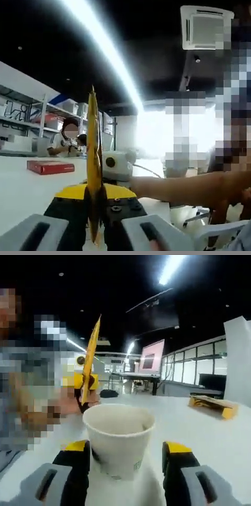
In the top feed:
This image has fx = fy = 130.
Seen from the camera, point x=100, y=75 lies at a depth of 313 cm.
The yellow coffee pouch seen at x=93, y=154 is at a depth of 10 cm.
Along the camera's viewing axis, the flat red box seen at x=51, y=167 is 54 cm out.
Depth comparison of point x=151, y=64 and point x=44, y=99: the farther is point x=151, y=64.
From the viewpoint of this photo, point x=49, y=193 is 30 cm away.
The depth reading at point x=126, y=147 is 514 cm.
